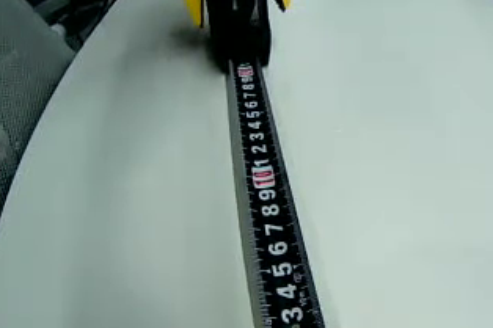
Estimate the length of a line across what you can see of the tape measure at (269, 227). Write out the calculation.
True size ≈ 2.6 cm
Opposite edges: (242, 235), (297, 221)
Size in the image = √((297 − 242)² + (235 − 221)²) = 57 px
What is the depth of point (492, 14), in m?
0.330
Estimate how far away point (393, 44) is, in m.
0.264
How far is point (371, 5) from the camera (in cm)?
31.7
